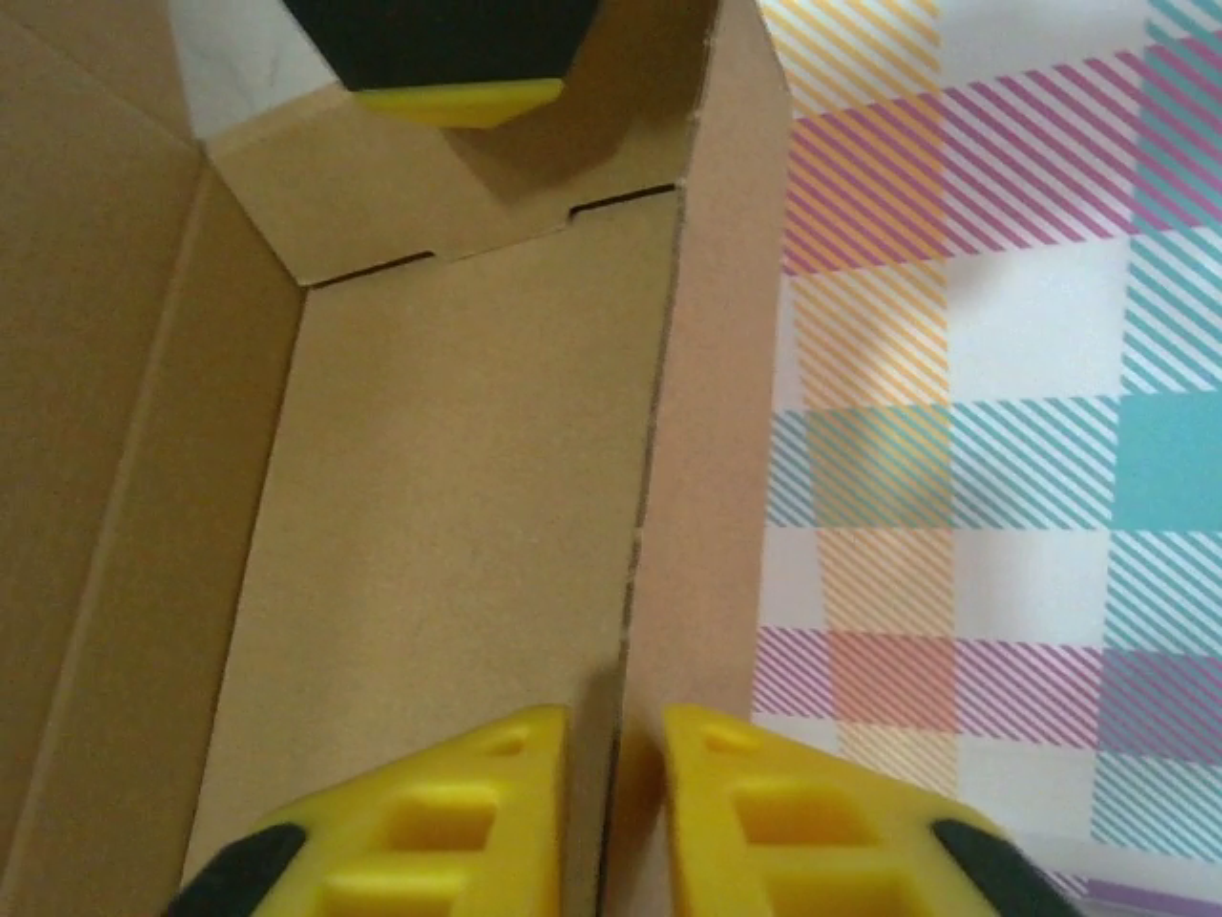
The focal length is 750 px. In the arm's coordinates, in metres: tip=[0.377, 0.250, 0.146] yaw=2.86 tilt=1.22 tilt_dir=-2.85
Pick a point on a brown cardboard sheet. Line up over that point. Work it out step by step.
Brown cardboard sheet: at (440, 572)
Spot straight below the gripper: (614, 744)
Offset right in the image ≈ 0.048 m, after correcting for the viewing angle (in raw pixels, the point is left of the landing spot)
Offset up in the image ≈ 0.017 m
Image right, in the arm's axes = (cos(yaw), sin(yaw)) = (cos(2.86), sin(2.86)) = (-0.961, 0.278)
Image up, in the arm's axes = (-sin(yaw), cos(yaw)) = (-0.278, -0.961)
Move = offset right × image right + offset up × image up = 0.048 × (-0.961, 0.278) + 0.017 × (-0.278, -0.961) = (-0.051, -0.003) m
New position = tip + move = (0.377, 0.250) + (-0.051, -0.003) = (0.326, 0.247) m
Distance to move = √((-0.051)² + (-0.003)²) = 0.051 m
Already lined up (within 0.02 m)? 0.051 ≥ 0.02, so no
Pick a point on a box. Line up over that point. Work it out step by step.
Box: at (384, 457)
Spot straight below the gripper: (614, 744)
Offset right in the image ≈ 0.056 m, after correcting for the viewing angle (in raw pixels, the point is left of the landing spot)
Offset up in the image ≈ 0.043 m
Image right, in the arm's axes = (cos(yaw), sin(yaw)) = (cos(2.86), sin(2.86)) = (-0.961, 0.278)
Image up, in the arm's axes = (-sin(yaw), cos(yaw)) = (-0.278, -0.961)
Move = offset right × image right + offset up × image up = 0.056 × (-0.961, 0.278) + 0.043 × (-0.278, -0.961) = (-0.066, -0.026) m
New position = tip + move = (0.377, 0.250) + (-0.066, -0.026) = (0.311, 0.224) m
Distance to move = √((-0.066)² + (-0.026)²) = 0.071 m
Already lined up (within 0.02 m)? 0.071 ≥ 0.02, so no
